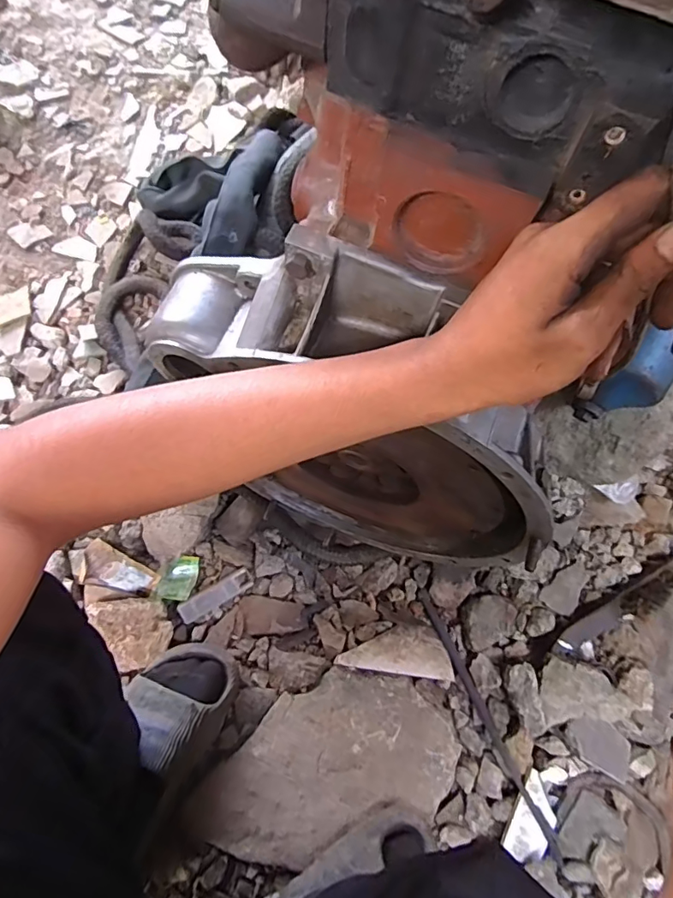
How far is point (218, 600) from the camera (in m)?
0.67
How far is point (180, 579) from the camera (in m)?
0.67
